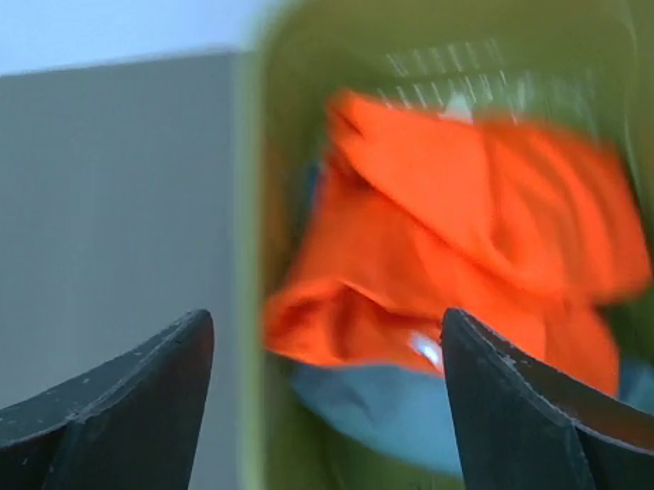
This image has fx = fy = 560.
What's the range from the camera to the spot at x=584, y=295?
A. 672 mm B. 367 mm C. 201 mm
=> B
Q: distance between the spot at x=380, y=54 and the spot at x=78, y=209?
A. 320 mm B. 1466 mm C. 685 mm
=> A
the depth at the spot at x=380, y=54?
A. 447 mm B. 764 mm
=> A
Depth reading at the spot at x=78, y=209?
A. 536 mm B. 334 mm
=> A
